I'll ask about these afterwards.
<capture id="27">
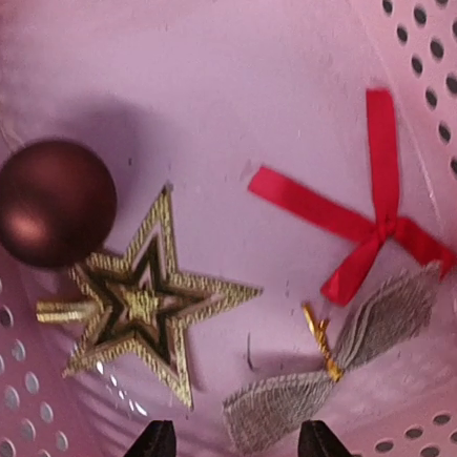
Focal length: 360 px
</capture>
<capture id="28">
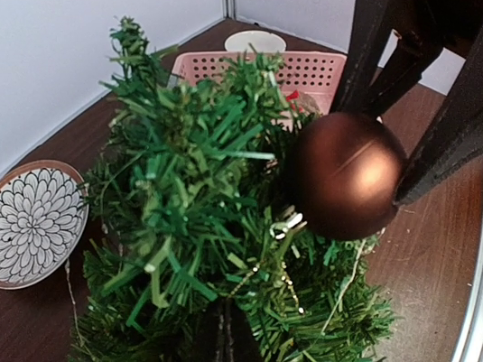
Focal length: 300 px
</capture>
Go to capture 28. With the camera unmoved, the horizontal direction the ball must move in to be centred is left.
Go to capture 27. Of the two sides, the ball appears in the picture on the left.
